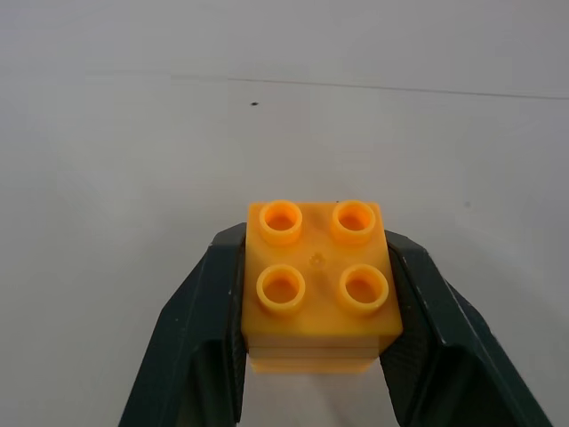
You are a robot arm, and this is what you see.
(1) If I'm looking through this camera, how far away is the orange-yellow cube seen at (317, 286)? (in cm)
Solution: 7.4 cm
(2) How wide must the gripper open to fit around the orange-yellow cube seen at (317, 286)? (in cm)
Solution: 3.1 cm
(3) Tell me how long the orange-yellow cube seen at (317, 286) is, end to end. (in cm)
Solution: 4.4 cm
